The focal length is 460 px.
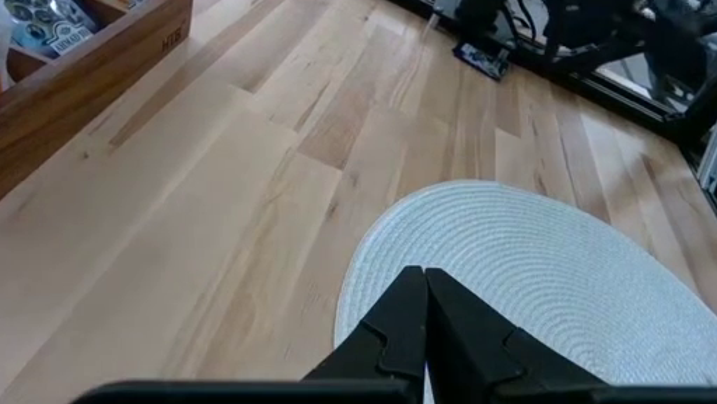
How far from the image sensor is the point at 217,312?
0.237 metres

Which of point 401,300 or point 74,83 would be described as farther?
point 74,83

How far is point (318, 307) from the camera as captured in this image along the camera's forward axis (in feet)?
0.849

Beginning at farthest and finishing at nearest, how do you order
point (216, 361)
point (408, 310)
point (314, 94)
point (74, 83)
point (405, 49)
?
point (405, 49), point (314, 94), point (74, 83), point (216, 361), point (408, 310)

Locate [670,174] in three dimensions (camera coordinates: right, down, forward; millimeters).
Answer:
(411, -36, 568)

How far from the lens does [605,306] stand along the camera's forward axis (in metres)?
0.342

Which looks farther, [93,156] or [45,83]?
[93,156]

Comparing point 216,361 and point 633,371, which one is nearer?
point 216,361

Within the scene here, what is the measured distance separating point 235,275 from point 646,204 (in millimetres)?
457

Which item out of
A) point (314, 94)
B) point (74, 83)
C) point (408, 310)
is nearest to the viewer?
point (408, 310)

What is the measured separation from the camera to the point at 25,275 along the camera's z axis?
220 millimetres

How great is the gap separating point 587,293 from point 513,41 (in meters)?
0.405

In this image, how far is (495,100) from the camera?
53.0 cm

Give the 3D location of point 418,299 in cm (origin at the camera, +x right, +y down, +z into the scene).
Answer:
(1.1, 1.8, 8.5)

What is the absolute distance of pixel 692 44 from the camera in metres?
0.575

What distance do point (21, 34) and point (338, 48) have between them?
0.923 feet

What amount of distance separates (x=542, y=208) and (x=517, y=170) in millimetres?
53

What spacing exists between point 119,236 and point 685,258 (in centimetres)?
50.0

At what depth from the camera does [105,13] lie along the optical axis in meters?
0.309

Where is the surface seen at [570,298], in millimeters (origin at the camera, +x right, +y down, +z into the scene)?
(163, 74, 334)

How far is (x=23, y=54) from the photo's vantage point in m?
0.251

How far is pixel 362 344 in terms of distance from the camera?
6.7 centimetres

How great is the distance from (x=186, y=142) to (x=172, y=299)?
4.76 inches
